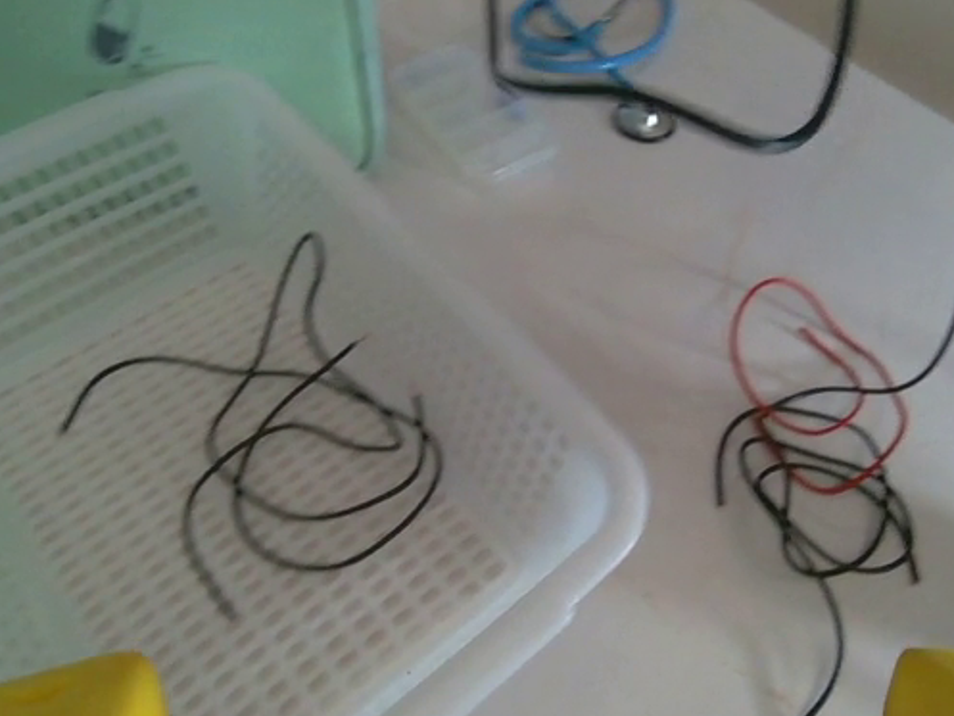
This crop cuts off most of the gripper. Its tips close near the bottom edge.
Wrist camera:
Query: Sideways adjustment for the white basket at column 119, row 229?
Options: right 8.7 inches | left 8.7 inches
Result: left 8.7 inches
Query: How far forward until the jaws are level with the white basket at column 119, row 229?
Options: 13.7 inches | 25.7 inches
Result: 13.7 inches
